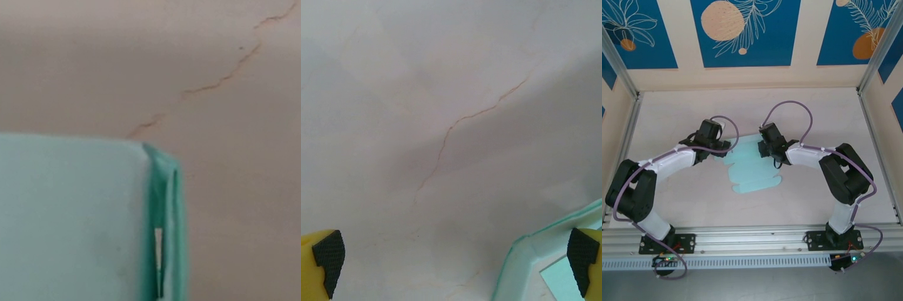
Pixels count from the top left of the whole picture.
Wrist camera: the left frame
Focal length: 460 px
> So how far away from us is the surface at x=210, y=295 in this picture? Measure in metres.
about 0.134 metres
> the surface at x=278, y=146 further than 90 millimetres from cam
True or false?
true
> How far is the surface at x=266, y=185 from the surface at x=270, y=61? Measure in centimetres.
about 4.3 centimetres
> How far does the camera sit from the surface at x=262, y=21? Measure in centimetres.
about 16.3 centimetres
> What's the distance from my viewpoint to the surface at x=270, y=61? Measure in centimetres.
about 15.8 centimetres
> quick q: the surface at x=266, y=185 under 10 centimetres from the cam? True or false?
false
